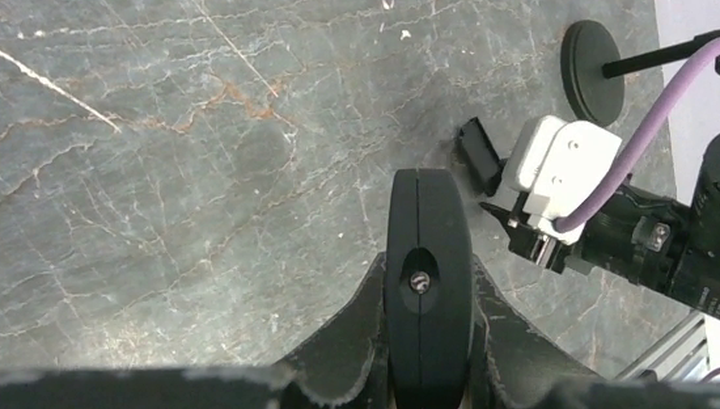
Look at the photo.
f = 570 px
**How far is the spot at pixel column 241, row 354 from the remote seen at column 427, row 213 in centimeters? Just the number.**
24.8

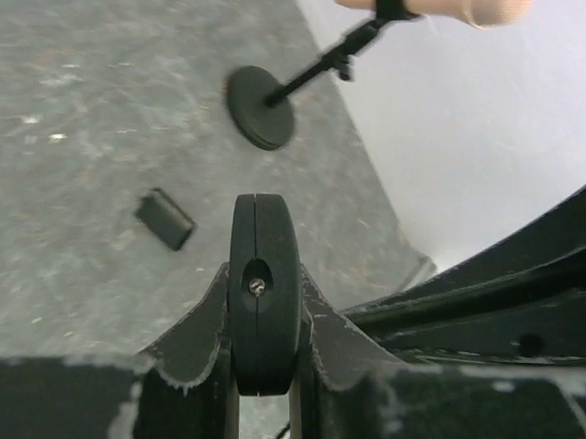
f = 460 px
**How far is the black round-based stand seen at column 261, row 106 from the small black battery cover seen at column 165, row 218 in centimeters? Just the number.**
21.8

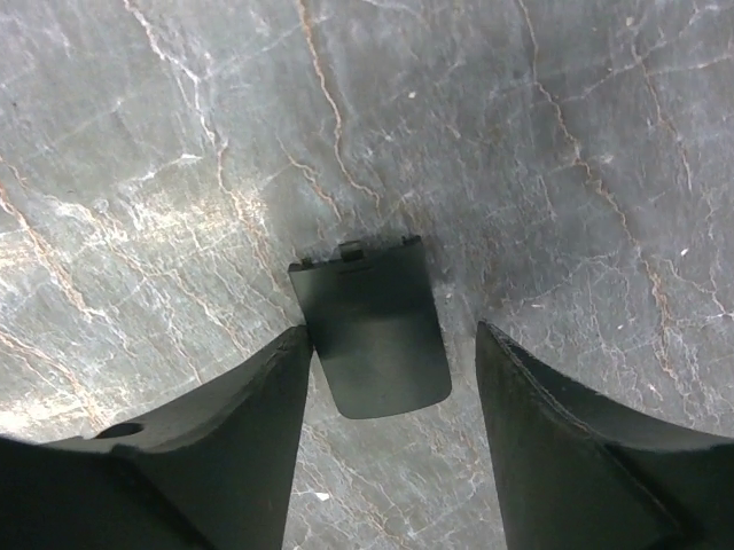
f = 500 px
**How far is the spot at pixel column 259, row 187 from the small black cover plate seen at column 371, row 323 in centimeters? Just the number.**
4.8

